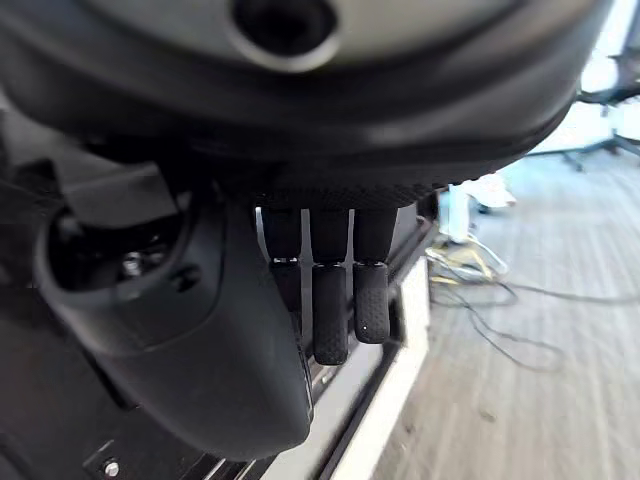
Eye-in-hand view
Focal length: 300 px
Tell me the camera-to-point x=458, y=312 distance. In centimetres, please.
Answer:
It's 99.8 centimeters away.
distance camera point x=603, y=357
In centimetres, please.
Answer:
Roughly 77.1 centimeters.
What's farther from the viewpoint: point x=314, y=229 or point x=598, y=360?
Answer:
Point x=598, y=360 sits farther back.
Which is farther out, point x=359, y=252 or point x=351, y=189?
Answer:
Point x=359, y=252 is more distant.
